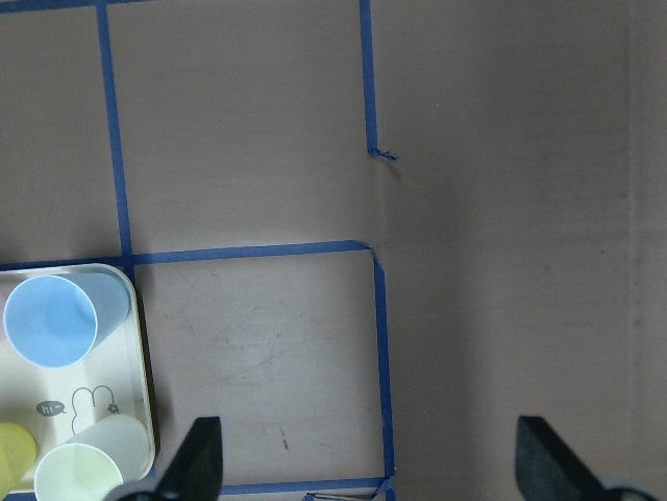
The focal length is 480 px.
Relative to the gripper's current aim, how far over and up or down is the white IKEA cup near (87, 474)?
25.2 cm to the left, then 18.7 cm down.
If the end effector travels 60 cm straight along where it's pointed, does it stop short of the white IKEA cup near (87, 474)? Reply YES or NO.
NO.
